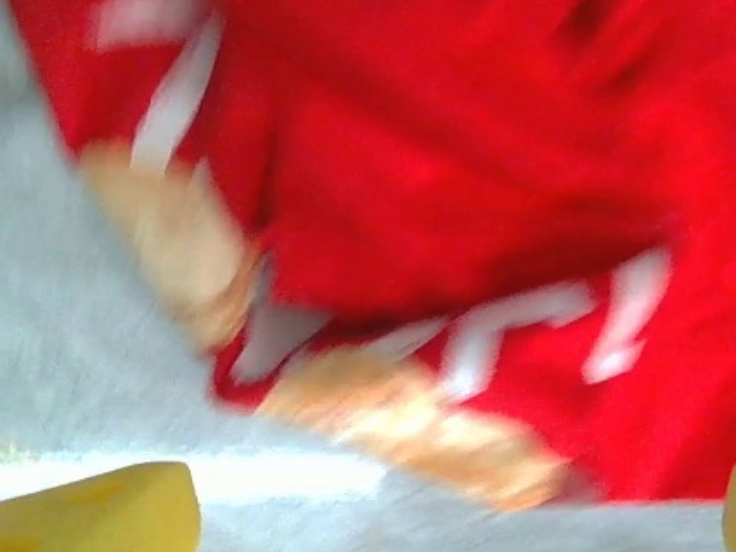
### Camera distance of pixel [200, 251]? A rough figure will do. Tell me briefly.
Pixel [200, 251] appears at a camera distance of 19 centimetres.

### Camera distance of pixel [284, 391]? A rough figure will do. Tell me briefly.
Pixel [284, 391] appears at a camera distance of 19 centimetres.

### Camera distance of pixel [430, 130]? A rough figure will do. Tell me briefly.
Pixel [430, 130] appears at a camera distance of 20 centimetres.

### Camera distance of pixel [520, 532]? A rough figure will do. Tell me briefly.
Pixel [520, 532] appears at a camera distance of 28 centimetres.

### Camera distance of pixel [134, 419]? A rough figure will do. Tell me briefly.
Pixel [134, 419] appears at a camera distance of 21 centimetres.

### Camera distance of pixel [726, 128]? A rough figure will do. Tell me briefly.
Pixel [726, 128] appears at a camera distance of 27 centimetres.

